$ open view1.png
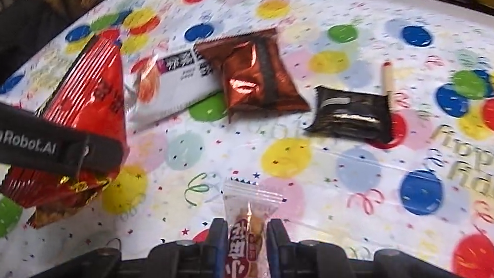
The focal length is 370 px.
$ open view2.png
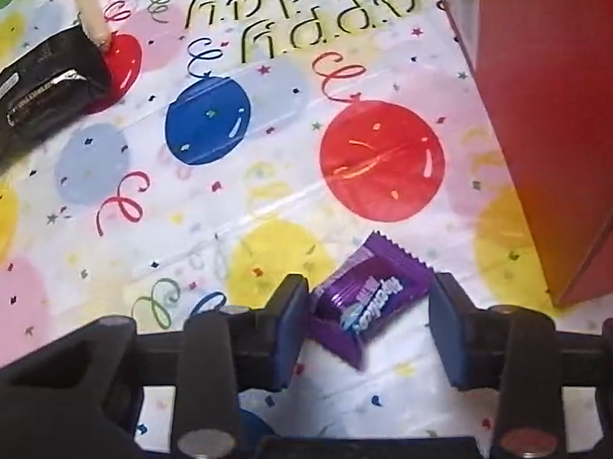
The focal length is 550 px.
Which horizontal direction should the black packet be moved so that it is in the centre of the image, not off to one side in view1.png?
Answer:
left
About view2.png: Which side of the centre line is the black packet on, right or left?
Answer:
left
